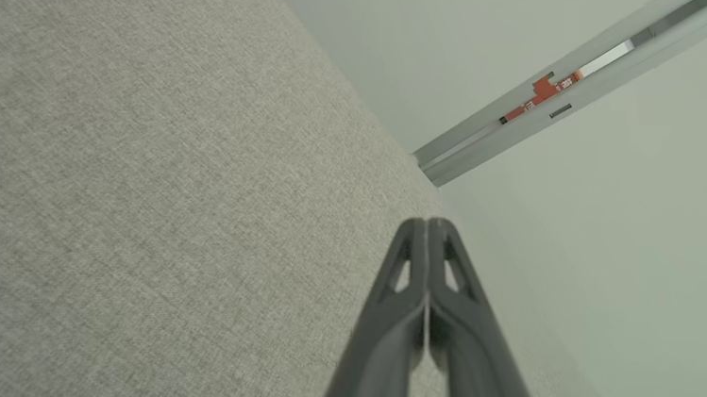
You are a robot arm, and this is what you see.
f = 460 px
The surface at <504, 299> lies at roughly 0.449 meters from the camera.
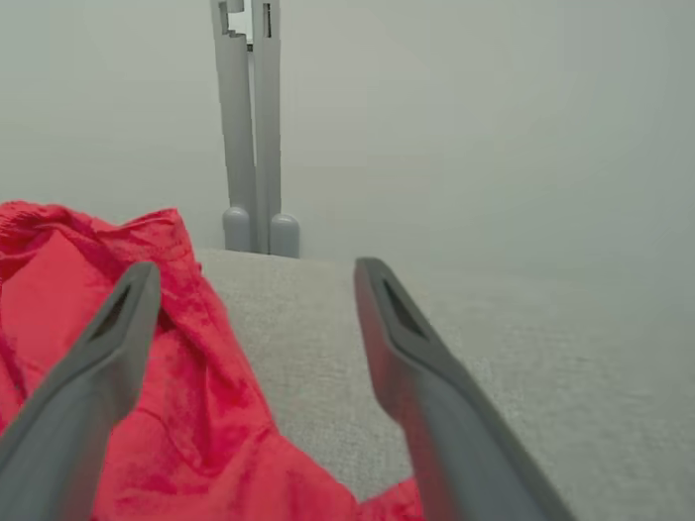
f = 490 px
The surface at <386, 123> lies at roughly 0.578 meters from the camera.
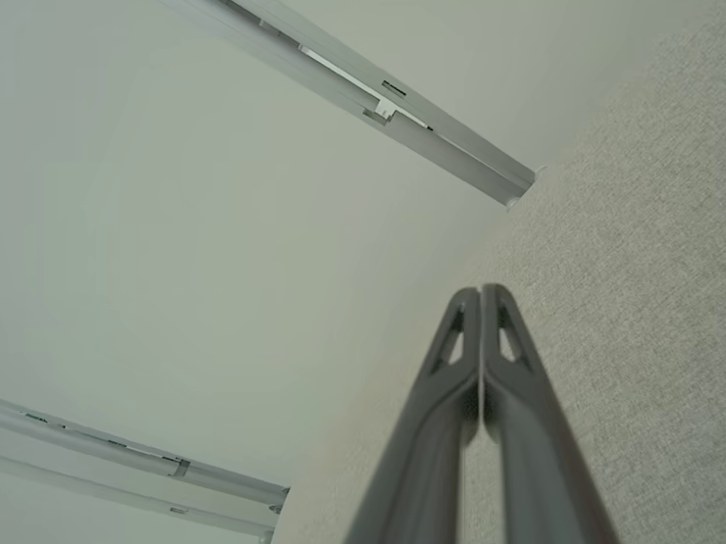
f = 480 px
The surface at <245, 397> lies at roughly 1.130 meters from the camera.
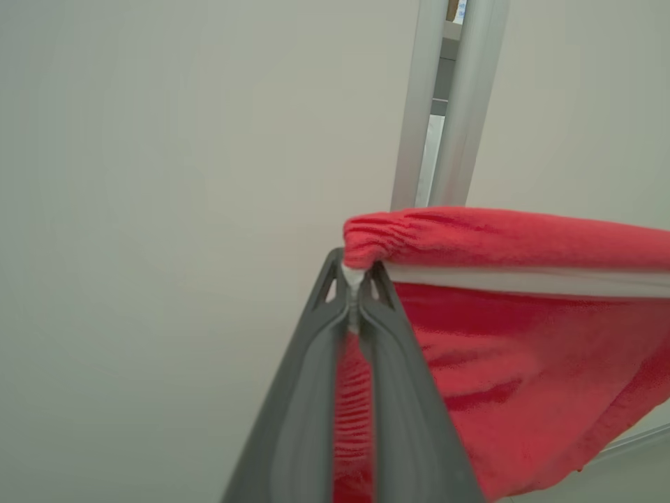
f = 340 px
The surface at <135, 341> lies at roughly 0.352 meters from the camera.
